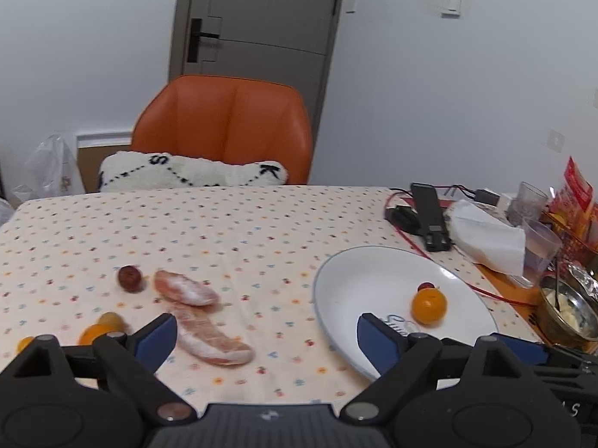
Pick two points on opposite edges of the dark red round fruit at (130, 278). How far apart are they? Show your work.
Real span ≈ 2.6 cm
Edge pixels: (130, 265), (130, 292)
Span in pixels = 292 - 265 = 27 px
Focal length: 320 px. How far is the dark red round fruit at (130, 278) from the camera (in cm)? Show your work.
Depth = focal length × real span / span in pixels = 320 × 2.6 / 27 = 30.8 cm
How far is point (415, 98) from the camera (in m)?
1.104
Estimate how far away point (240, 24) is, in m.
1.369
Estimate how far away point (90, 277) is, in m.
0.310
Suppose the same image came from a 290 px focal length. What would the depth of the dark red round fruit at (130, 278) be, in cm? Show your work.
Depth = focal length × real span / span in pixels = 290 × 2.6 / 27 = 27.9 cm
